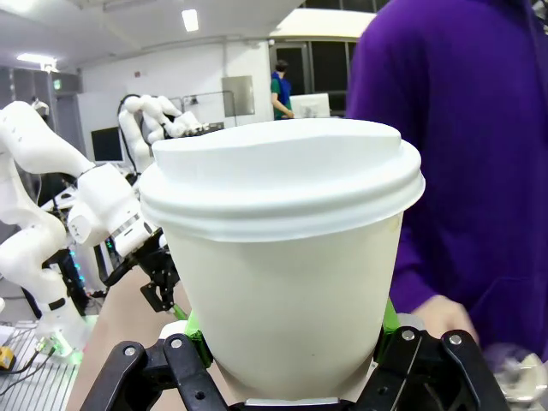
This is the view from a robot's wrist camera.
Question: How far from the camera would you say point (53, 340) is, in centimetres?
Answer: 70.1 centimetres

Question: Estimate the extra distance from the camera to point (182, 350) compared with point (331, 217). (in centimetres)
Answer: 2.9 centimetres

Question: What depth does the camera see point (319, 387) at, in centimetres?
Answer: 9.5 centimetres

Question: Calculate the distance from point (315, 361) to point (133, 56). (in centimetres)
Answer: 665.2 centimetres

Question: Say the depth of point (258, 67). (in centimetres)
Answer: 577.3 centimetres

